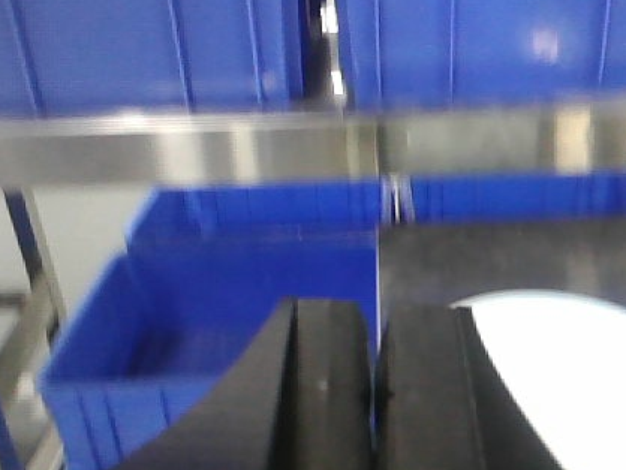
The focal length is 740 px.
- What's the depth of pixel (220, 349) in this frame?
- 1.205 m.
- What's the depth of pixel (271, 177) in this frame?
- 0.648 m.
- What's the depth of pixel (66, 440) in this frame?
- 0.931 m.
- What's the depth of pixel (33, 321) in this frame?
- 1.512 m.
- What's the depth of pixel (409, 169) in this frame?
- 0.628 m.
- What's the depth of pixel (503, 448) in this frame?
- 0.082 m.
